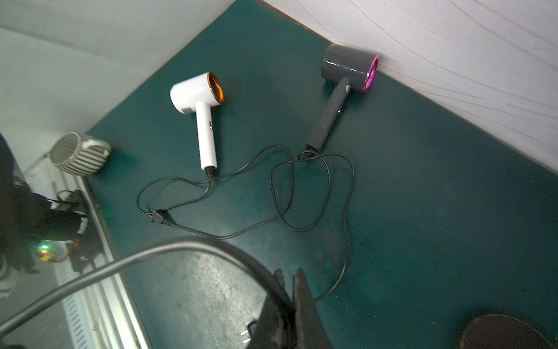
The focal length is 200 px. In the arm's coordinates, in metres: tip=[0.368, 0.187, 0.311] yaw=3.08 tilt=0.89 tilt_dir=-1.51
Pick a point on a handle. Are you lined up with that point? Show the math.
Handle: at (320, 131)
Going straight down, the gripper lands at: (311, 268)
Error right in the picture: about 0.034 m
Error up in the picture: about 0.253 m
Picture right, in the arm's axes = (cos(yaw), sin(yaw)) = (cos(3.08), sin(3.08)) = (-0.998, 0.062)
Picture up, in the arm's axes = (-sin(yaw), cos(yaw)) = (-0.062, -0.998)
Move = error right * picture right + error up * picture up = 0.034 * (-0.998, 0.062) + 0.253 * (-0.062, -0.998) = (-0.050, -0.250) m
Target = tip + move = (0.368, 0.187) + (-0.050, -0.250) = (0.318, -0.063) m
Distance to move = sqrt((-0.050)^2 + (-0.250)^2) = 0.255 m
Lined up (within 0.02 m)? 0.255 >= 0.02, so no
